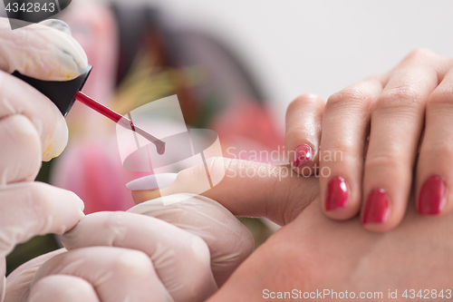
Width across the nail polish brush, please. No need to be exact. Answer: Roughly 17 mm.
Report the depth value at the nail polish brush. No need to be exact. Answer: Roughly 144 mm.
